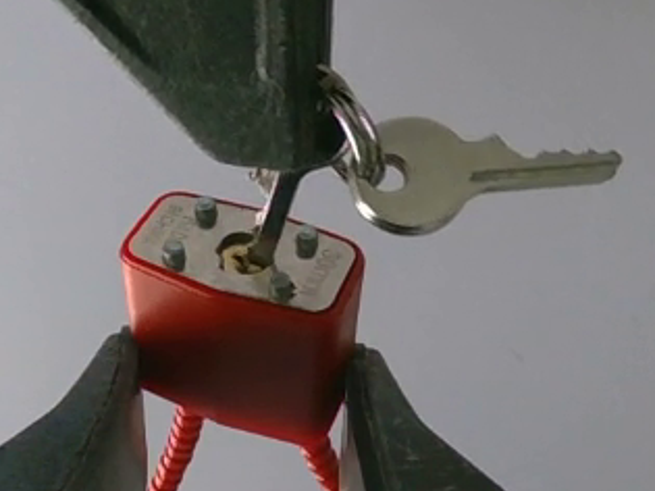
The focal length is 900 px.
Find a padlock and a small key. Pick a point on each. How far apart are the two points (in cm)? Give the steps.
Padlock: pixel (242, 329), depth ≈ 12.4 cm
Small key: pixel (450, 165), depth ≈ 11.3 cm
Difference in the image plane ≈ 3.4 cm
Depth difference = 12.4 − 11.3 = 1.1 cm
Total distance = √(difference in the image plane² + depth difference²) = √(3.4² + 1.1²) = 3.6 cm
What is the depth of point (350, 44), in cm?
68.0
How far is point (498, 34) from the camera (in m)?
0.675
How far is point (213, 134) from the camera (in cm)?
11.3
